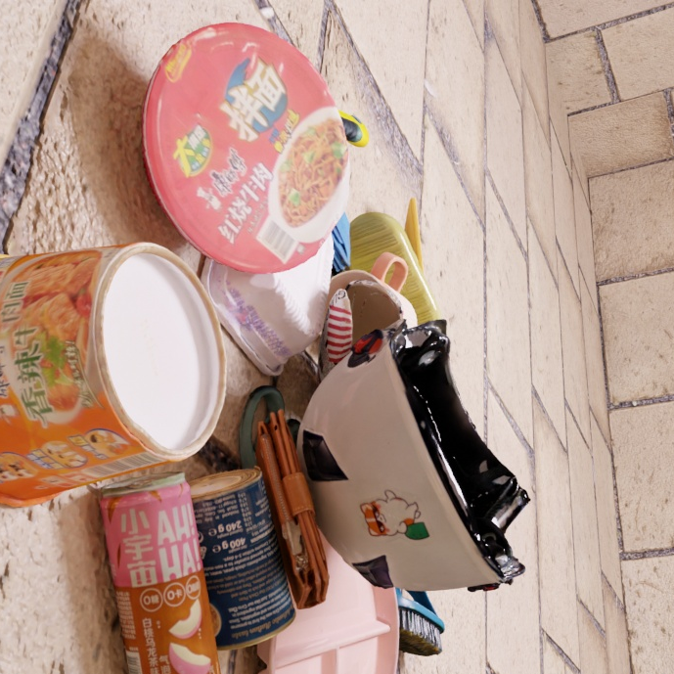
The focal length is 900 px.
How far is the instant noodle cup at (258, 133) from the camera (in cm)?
71.0
